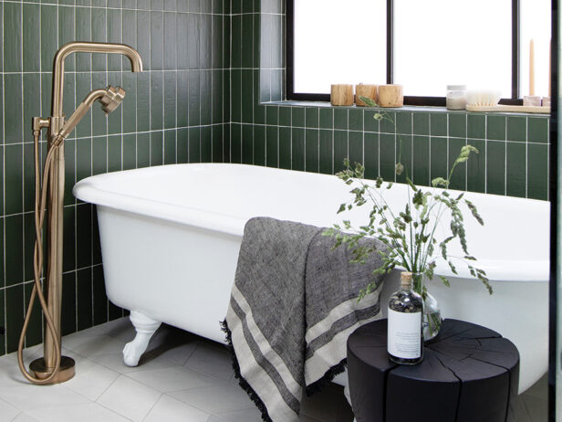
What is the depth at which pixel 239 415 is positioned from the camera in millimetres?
2400

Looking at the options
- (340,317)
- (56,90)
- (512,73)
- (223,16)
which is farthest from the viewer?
(223,16)

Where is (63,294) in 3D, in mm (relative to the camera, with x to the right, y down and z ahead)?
(-921, 353, 3118)

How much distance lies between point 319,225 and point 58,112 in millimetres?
1184

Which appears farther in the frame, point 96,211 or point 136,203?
point 96,211

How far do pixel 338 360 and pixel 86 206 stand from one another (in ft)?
5.17

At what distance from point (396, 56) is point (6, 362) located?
85.3 inches

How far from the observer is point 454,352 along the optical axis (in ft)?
5.60

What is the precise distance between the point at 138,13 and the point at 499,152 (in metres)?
1.67

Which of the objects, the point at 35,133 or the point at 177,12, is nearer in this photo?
the point at 35,133

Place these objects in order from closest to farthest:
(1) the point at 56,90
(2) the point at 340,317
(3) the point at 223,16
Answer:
(2) the point at 340,317 → (1) the point at 56,90 → (3) the point at 223,16

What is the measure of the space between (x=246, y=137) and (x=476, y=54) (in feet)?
3.98

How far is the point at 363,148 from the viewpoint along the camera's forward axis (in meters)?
3.32

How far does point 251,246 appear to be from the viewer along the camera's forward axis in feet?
7.27

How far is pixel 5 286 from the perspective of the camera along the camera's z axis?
290cm

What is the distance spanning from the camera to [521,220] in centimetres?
257

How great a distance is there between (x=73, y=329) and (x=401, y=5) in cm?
207

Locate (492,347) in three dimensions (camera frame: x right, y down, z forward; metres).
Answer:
(0.49, 0.32, 1.72)

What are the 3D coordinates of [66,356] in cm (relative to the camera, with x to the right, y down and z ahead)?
(-83, 56, 284)

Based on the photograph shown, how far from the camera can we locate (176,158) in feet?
11.6

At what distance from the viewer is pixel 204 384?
2.66m

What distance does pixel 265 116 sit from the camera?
368 cm

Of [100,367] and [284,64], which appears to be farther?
[284,64]
